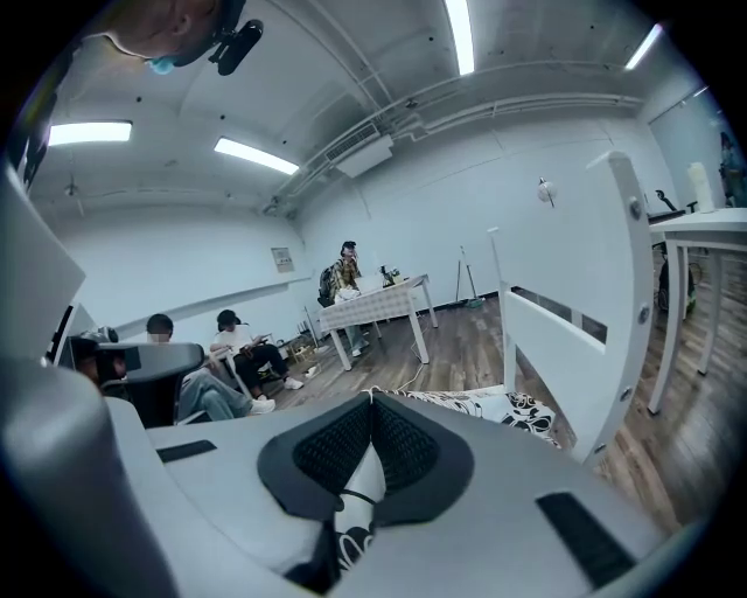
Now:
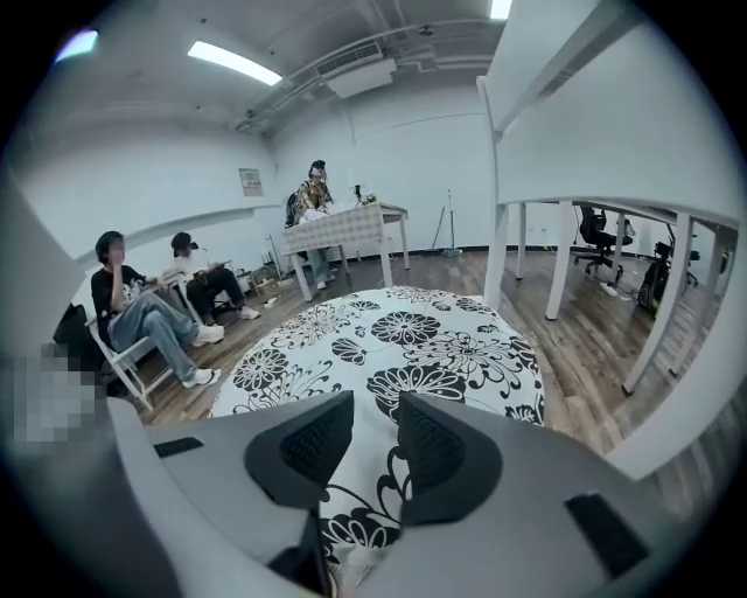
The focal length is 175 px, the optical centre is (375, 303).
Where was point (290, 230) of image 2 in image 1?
[327, 310]
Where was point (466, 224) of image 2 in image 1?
[483, 275]
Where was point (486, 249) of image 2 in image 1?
hidden
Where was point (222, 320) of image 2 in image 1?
[267, 389]
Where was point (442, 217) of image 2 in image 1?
[460, 271]
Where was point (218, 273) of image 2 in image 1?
[262, 348]
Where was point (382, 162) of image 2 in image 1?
[396, 231]
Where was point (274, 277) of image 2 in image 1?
[310, 344]
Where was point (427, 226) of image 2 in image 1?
[447, 278]
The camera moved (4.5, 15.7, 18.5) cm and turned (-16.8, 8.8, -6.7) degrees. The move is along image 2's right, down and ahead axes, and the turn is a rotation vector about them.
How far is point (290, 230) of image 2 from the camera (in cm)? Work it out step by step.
In image 1: (327, 310)
Lens distortion: too large to triangulate
Estimated depth ≈ 146.9 cm
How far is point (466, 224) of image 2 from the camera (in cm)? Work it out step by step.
In image 1: (483, 275)
Lens distortion: too large to triangulate
Estimated depth ≈ 246.9 cm
